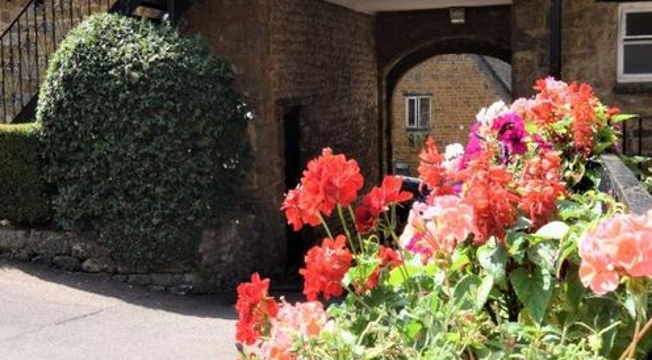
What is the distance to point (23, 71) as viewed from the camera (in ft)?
38.8

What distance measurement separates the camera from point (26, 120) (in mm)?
10570

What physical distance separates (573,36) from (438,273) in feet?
23.9

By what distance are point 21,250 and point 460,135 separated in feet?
65.1

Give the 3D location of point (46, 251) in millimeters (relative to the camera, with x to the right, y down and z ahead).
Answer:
(-2908, 746, 9581)

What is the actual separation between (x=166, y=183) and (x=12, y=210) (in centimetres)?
176

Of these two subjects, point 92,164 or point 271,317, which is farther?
point 92,164

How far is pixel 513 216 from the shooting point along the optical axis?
276 centimetres

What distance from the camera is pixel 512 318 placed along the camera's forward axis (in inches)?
121

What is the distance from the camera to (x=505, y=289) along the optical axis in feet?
9.81

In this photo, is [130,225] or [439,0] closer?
[130,225]

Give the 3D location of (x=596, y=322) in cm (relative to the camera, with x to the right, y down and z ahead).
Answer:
(75, 40, 265)

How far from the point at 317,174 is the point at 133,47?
6.73 m

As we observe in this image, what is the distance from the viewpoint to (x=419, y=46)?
605 inches

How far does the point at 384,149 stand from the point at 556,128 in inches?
433

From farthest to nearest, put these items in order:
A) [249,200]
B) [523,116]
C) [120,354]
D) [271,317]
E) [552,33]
[249,200]
[552,33]
[120,354]
[523,116]
[271,317]

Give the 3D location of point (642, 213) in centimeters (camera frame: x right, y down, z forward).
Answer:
(96, 10, 288)

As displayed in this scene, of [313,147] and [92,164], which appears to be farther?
[313,147]

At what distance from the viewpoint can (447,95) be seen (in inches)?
1046

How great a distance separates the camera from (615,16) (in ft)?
31.3

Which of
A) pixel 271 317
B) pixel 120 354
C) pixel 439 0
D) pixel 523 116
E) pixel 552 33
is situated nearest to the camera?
pixel 271 317

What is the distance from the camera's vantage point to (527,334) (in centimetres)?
266

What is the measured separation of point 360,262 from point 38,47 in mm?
9480
